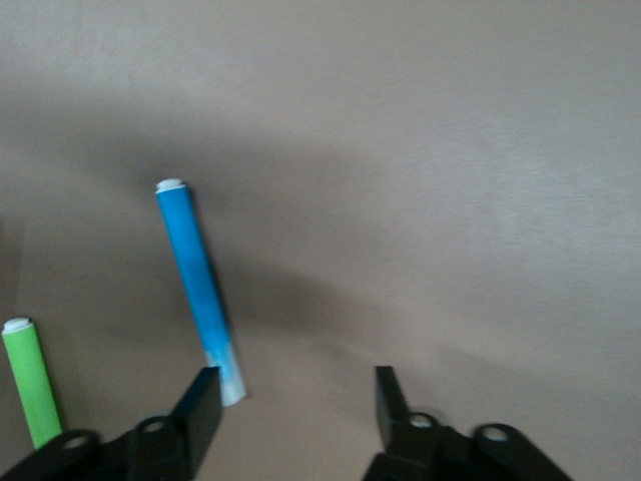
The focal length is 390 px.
The displacement from the fingertips to the blue marker located at column 172, row 192 in the end-effector frame is 6.8 cm to the left, 8.0 cm up and 5.1 cm forward.
